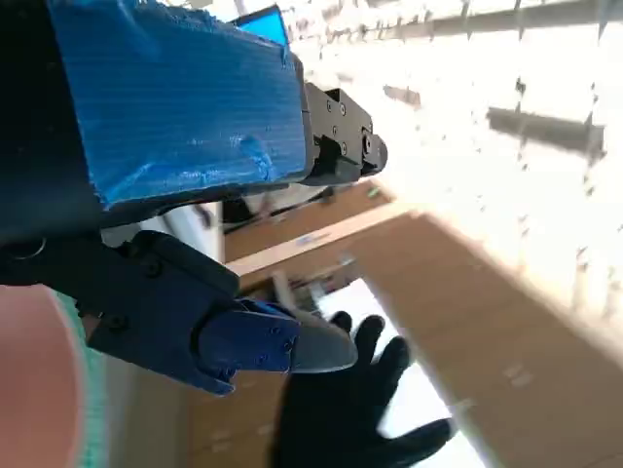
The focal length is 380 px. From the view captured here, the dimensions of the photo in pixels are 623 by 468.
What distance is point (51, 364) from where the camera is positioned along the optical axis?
0.29 m

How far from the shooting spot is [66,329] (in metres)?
0.30

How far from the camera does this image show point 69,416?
282 mm

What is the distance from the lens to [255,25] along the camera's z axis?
1089 millimetres

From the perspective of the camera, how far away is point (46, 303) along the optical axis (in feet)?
0.96
